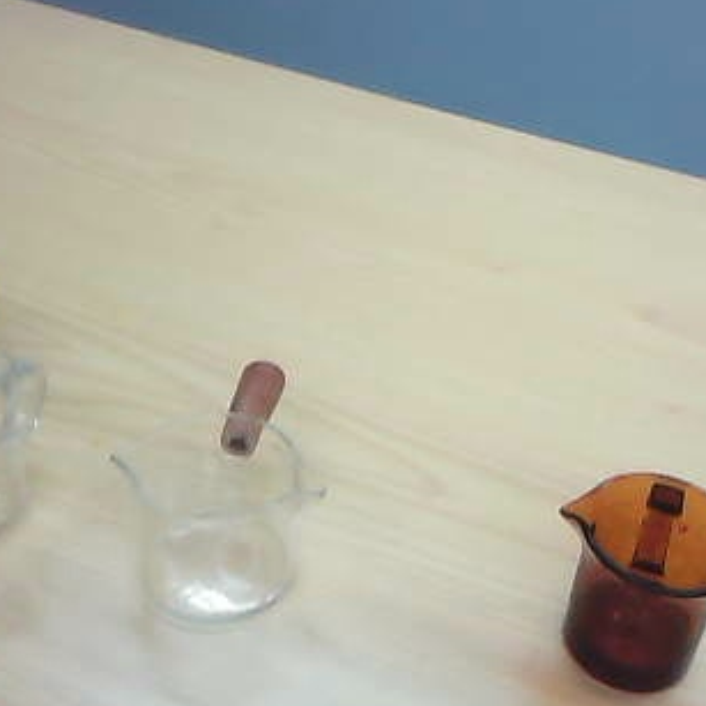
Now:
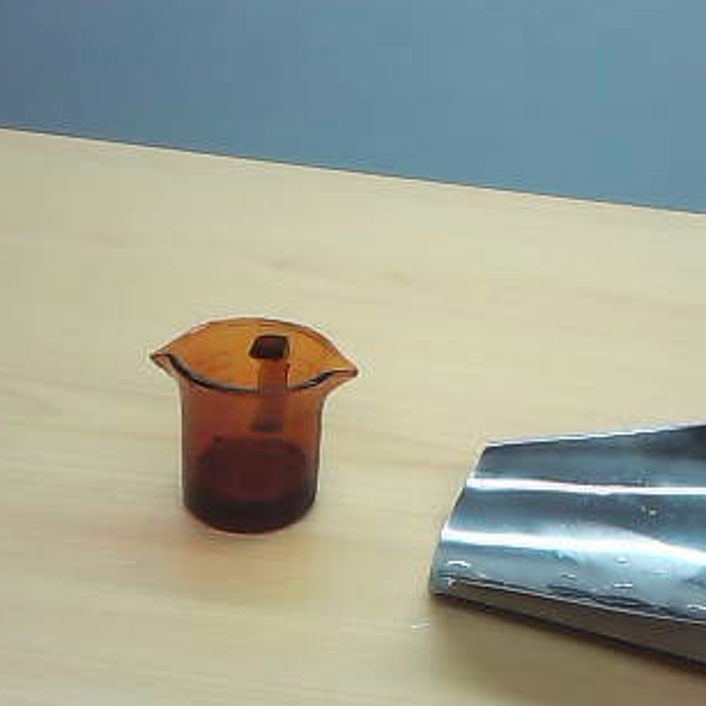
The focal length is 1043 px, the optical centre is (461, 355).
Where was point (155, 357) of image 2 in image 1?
[564, 511]
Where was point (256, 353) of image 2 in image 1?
[652, 503]
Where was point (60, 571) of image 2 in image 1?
[456, 704]
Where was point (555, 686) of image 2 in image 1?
out of view
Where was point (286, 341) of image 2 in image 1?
[684, 497]
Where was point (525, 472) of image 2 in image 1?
out of view
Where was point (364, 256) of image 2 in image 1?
out of view
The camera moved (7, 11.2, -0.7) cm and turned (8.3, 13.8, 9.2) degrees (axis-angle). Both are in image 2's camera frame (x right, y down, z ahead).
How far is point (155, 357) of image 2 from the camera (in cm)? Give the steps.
Same point in image 1: (564, 511)
Lens distortion: small
Corrected for the turn = (564, 511) rotated by (-8.3, -13.8, -9.2) degrees = (348, 672)
Parallax in y = 672 - 357 = 315 px
Pixels from centre = 672 - 355 = 317 px
Depth = (focal length × move down - pixels from centre × move ahead) / parallax = (1043 × 11.2 - 317 × (-0.7)) / 315 = (11681.6 - (-221.9)) / 315 = 11903.5 / 315 = 37.8 cm
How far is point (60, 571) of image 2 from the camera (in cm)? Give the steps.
Same point in image 1: (456, 704)
Lens distortion: small
Corrected for the turn = (456, 704) rotated by (-8.3, -13.8, -9.2) degrees = (267, 910)
Parallax in y = 910 - 571 = 339 px
Pixels from centre = 910 - 355 = 555 px
Depth = (focal length × move down - pixels from centre × move ahead) / parallax = (1043 × 11.2 - 555 × (-0.7)) / 339 = (11681.6 - (-388.5)) / 339 = 12070.1 / 339 = 35.6 cm
